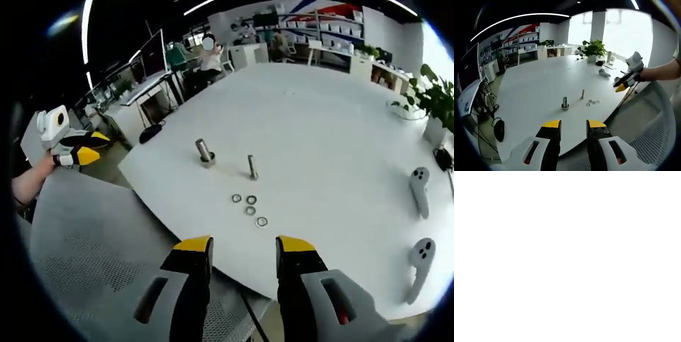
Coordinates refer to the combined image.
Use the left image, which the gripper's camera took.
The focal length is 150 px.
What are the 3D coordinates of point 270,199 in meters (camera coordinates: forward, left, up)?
(0.258, -0.057, -0.050)

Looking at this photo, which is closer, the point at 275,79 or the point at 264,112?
the point at 264,112

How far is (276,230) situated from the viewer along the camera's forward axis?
0.723ft

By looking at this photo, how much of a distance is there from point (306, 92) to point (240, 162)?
1.411ft

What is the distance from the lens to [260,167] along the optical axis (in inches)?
12.10

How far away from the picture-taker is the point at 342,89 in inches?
19.46

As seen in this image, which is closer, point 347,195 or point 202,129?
point 347,195

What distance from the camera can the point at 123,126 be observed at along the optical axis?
1.48 metres

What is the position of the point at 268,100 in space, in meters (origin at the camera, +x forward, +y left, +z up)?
(0.493, -0.108, 0.256)

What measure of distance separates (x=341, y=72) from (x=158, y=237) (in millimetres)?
1241

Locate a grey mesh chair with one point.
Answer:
(92, 249)

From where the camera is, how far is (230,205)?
267mm

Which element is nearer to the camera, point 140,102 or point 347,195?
point 347,195

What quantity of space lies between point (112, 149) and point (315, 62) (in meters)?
5.82

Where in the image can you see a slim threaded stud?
(251, 167)

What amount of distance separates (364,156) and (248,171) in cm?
28.2

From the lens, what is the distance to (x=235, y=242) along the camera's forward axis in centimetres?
22.2

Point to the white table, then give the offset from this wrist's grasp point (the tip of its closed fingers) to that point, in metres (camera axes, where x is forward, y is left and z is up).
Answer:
(319, 121), offset (0.239, -0.219, 0.197)

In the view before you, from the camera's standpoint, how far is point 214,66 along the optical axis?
1940mm

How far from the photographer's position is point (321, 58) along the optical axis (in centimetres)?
307.9
